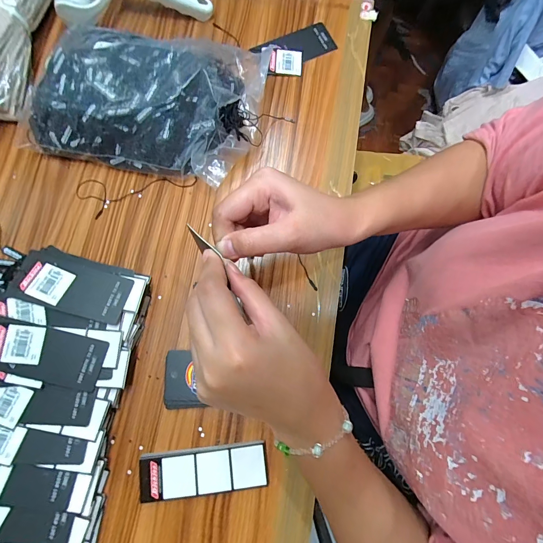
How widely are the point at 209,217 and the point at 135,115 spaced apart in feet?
0.453

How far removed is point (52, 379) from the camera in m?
0.293

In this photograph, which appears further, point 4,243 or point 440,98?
point 440,98

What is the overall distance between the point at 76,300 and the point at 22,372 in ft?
0.263

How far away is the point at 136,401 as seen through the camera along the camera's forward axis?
12.44 inches

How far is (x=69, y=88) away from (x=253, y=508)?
1.544 feet

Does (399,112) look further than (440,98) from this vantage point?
Yes

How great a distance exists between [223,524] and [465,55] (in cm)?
162.4

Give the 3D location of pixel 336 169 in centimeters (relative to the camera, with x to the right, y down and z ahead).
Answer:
(8.0, -12.5, 37.5)

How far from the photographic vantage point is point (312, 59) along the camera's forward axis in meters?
0.408

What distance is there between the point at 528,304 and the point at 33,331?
402 millimetres

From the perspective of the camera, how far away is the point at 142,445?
306 mm

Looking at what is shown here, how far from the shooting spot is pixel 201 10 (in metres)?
0.406

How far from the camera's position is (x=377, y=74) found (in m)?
1.484

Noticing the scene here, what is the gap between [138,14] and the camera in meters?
0.424

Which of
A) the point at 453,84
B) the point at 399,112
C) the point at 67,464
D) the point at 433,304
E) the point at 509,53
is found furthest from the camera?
the point at 399,112

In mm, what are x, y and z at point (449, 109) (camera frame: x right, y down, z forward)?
(489, -446, 847)

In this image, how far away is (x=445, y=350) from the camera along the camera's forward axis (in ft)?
0.804

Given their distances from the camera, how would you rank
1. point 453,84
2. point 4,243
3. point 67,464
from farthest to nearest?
point 453,84, point 4,243, point 67,464

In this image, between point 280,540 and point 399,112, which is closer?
point 280,540

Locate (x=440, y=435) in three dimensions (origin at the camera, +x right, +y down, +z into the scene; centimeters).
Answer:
(12.0, 11.6, 21.8)

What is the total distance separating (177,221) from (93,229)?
9.8 centimetres

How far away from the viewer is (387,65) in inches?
60.68
